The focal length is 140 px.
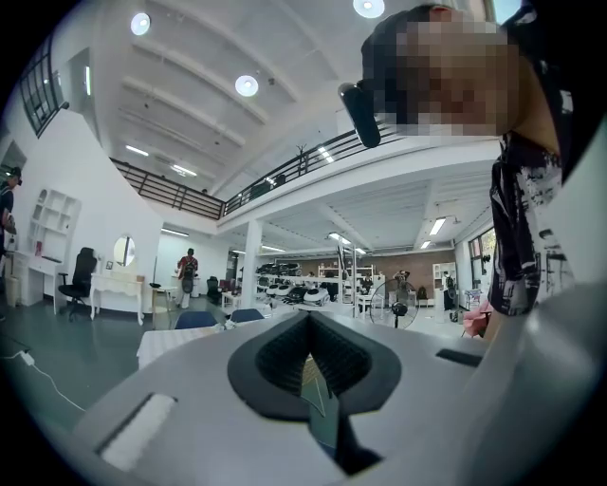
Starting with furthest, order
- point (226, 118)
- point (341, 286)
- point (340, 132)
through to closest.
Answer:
point (226, 118) → point (340, 132) → point (341, 286)

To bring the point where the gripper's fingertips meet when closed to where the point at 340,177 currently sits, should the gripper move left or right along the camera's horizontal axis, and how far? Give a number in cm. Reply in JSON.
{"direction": "right", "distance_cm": 52.3}

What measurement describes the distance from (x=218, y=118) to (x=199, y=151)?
2.08 m

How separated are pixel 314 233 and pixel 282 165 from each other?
2.51 metres

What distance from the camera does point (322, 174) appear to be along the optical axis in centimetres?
211.0

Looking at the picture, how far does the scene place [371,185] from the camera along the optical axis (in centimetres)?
181.2

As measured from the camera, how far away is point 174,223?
363.2 cm

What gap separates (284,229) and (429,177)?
401.5cm

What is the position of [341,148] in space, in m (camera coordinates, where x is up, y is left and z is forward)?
(1.886, -0.765, 2.606)

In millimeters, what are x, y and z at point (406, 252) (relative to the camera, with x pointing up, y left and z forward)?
(-525, -4487, 5541)

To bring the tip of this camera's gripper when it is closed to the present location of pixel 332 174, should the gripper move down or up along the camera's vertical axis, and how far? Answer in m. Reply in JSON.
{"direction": "up", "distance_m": 1.058}

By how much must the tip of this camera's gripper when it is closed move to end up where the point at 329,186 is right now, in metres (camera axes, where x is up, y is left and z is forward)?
(0.878, -0.374, 1.995)

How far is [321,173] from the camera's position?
83.49 inches

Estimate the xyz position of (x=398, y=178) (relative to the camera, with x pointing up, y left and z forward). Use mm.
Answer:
(800, -1228, 1590)

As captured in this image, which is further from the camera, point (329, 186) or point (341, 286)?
point (329, 186)

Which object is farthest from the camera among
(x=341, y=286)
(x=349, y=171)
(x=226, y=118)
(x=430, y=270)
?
(x=430, y=270)

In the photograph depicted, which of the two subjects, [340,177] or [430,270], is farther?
[430,270]

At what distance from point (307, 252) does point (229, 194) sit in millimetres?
7955

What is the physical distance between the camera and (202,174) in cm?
629.8

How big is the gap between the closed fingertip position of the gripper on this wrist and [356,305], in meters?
2.36

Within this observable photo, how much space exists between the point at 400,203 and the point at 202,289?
278.13 inches

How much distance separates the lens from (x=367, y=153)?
68.47 inches

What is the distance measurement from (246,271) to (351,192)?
2.60m

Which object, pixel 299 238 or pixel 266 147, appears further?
pixel 299 238

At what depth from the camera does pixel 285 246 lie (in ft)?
20.62

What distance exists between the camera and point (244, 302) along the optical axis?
281.1cm

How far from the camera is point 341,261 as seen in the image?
1824 millimetres
